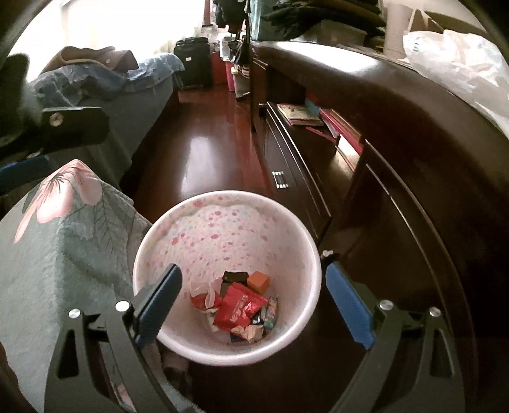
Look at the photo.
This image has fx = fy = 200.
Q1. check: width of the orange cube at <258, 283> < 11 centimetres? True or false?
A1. true

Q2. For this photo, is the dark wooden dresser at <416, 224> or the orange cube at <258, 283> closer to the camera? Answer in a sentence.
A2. The dark wooden dresser sits closer.

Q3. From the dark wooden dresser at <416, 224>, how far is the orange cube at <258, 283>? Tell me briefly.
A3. 33.0 centimetres or so.

